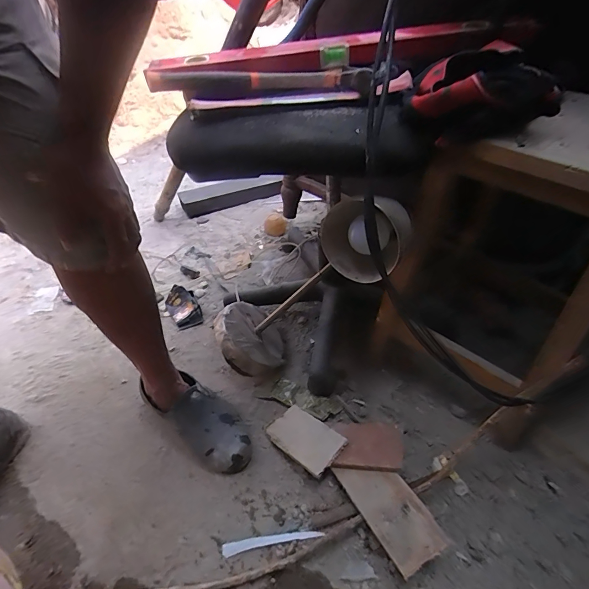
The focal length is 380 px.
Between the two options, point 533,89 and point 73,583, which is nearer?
point 533,89

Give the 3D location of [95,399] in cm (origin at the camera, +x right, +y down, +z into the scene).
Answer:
(-40.7, 21.4, 76.8)

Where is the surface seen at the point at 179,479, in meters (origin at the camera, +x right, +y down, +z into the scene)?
(-0.196, 0.315, 0.640)

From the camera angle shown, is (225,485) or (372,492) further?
(225,485)

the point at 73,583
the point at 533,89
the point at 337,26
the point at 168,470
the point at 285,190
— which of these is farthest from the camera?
the point at 285,190

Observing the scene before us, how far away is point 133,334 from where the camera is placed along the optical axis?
62.7 cm

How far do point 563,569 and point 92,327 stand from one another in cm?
100.1

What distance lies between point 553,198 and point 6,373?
3.498 feet

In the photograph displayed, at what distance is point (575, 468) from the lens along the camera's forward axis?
22.55 inches

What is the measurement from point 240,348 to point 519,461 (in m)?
0.513

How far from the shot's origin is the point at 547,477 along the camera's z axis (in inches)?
23.21

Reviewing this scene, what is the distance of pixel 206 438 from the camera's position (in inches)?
25.88

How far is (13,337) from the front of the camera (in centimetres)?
90.6

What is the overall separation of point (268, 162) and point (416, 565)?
1.791ft

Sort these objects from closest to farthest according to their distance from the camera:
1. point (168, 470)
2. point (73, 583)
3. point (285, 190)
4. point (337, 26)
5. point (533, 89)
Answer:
point (533, 89) < point (73, 583) < point (168, 470) < point (337, 26) < point (285, 190)

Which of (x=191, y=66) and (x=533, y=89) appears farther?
(x=191, y=66)

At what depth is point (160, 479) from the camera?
2.115 ft

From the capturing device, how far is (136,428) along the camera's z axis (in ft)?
2.354

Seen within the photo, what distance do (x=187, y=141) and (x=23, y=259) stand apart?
843mm

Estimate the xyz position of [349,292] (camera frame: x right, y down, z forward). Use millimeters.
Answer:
(139, -5, 949)

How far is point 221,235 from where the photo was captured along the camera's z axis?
1.201 meters

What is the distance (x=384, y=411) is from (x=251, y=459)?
0.861ft

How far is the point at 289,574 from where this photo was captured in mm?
535
